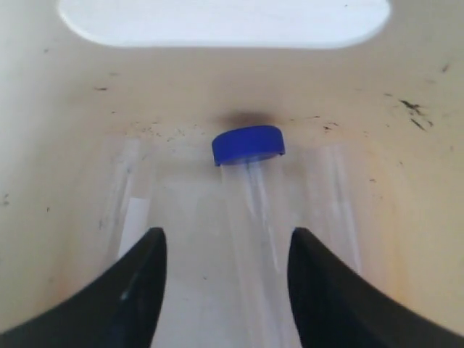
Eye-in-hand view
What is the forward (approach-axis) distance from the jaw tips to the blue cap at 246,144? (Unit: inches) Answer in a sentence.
Along the gripper's pointing direction, the blue cap at 246,144 lies ahead of the fingertips by 2.4 inches.

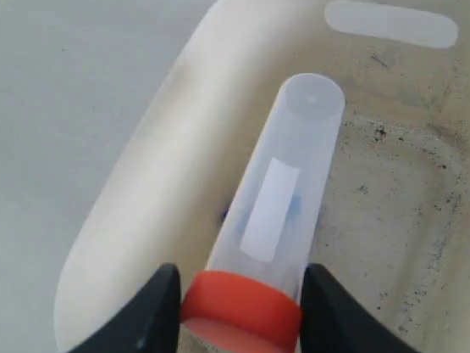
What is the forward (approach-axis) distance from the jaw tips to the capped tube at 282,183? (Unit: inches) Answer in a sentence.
Along the gripper's pointing direction, the capped tube at 282,183 lies ahead of the fingertips by 1.1 inches.

